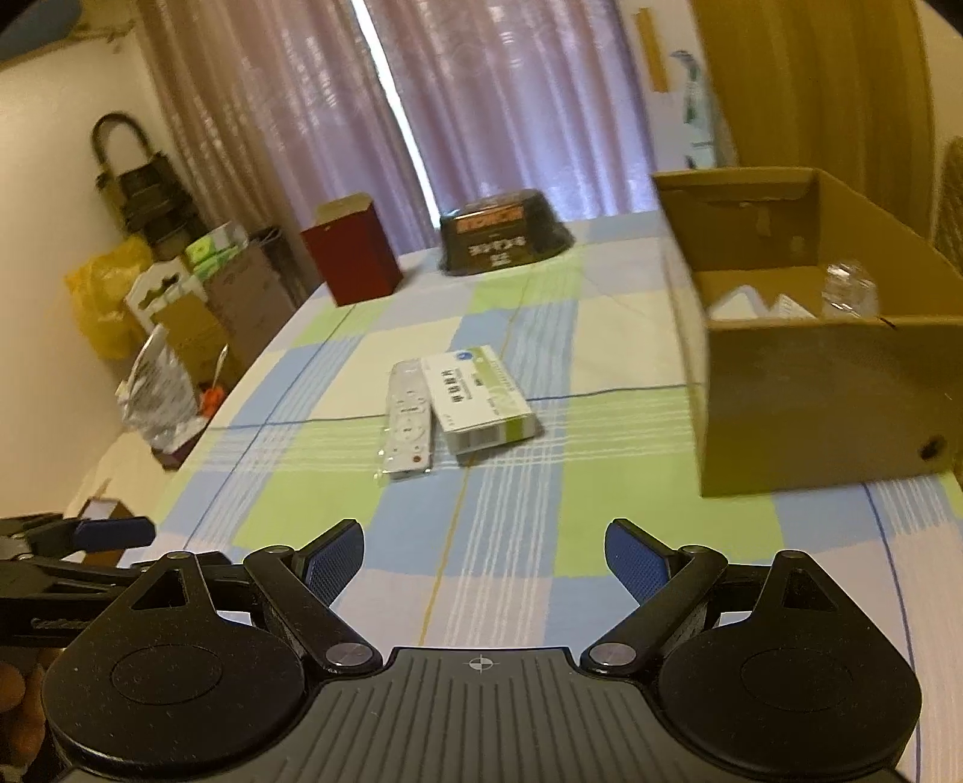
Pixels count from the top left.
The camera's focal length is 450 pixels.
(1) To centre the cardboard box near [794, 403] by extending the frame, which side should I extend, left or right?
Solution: Right.
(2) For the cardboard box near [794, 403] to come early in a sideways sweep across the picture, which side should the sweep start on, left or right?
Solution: Right.
